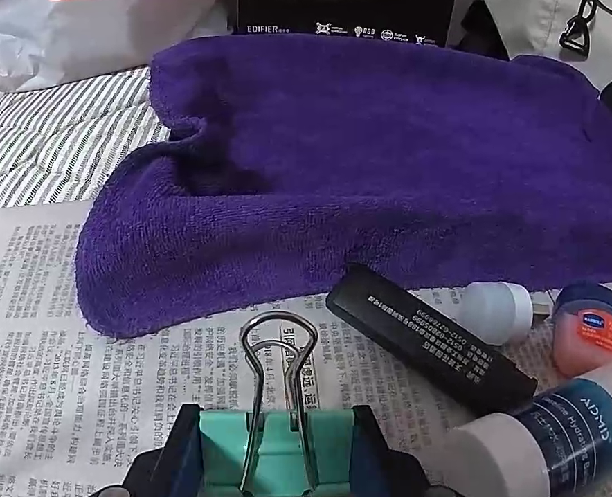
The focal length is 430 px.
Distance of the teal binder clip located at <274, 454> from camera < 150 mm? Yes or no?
Yes.
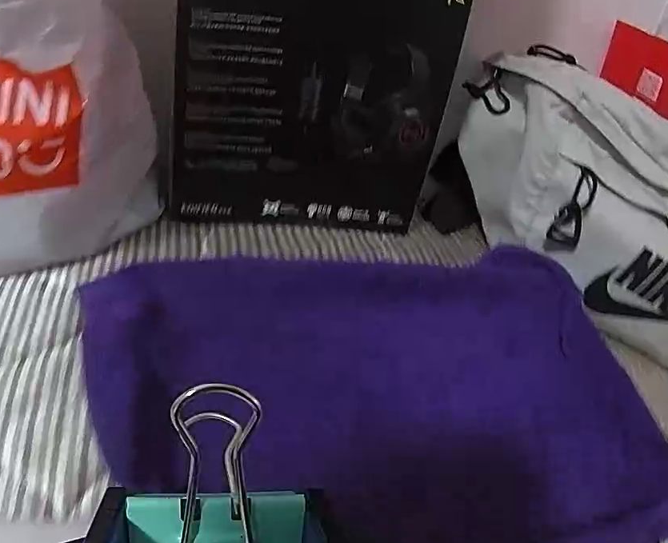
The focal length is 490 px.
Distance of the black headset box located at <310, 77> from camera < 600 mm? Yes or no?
Yes.
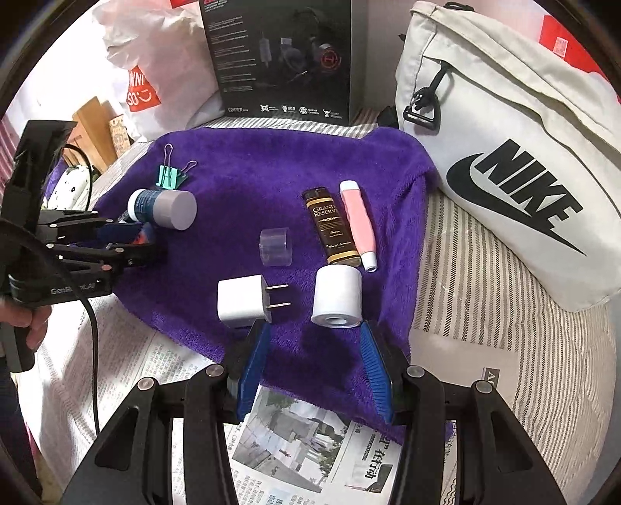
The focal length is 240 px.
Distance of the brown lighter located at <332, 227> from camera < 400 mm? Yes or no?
Yes.
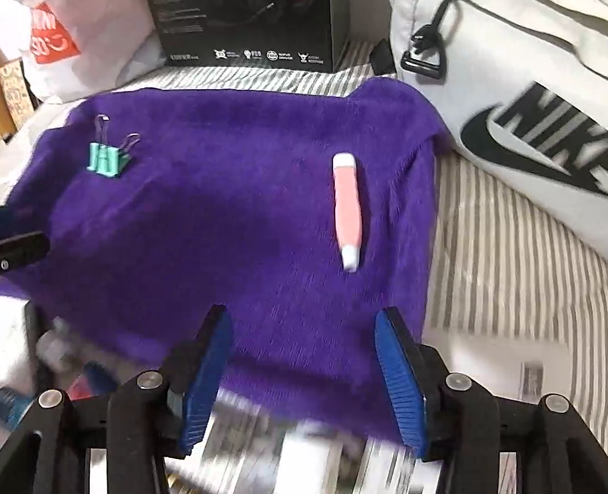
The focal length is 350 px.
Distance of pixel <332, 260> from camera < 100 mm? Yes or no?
No.
